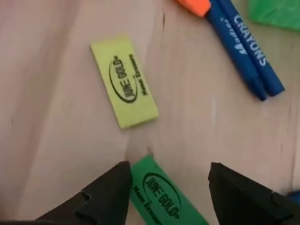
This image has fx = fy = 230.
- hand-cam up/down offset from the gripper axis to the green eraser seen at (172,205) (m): 0.016 down
